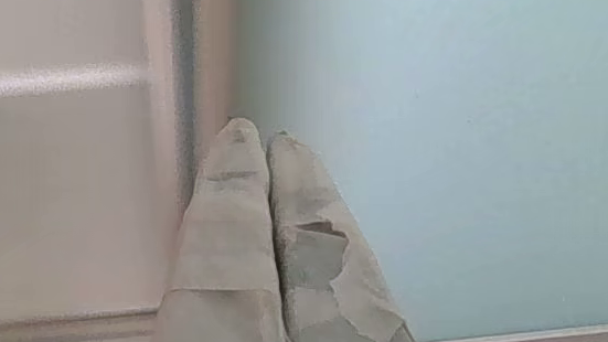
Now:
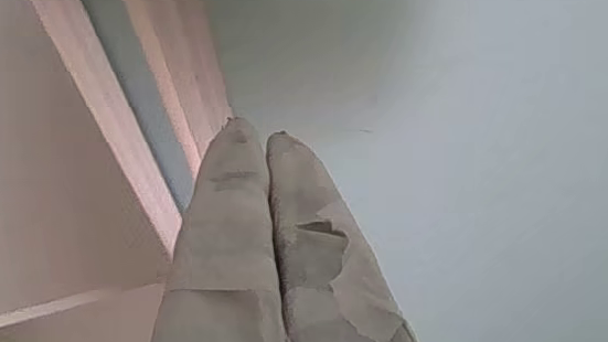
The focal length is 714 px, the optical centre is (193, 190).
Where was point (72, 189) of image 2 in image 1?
out of view
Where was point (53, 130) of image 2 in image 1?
out of view
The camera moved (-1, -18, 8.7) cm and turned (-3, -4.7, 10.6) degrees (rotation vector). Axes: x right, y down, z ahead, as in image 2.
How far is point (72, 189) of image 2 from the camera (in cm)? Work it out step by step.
Same point in image 1: out of view, so can't triangulate
Depth ≈ 53.5 cm
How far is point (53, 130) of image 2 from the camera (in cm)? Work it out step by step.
Same point in image 1: out of view, so can't triangulate
Depth ≈ 56.6 cm
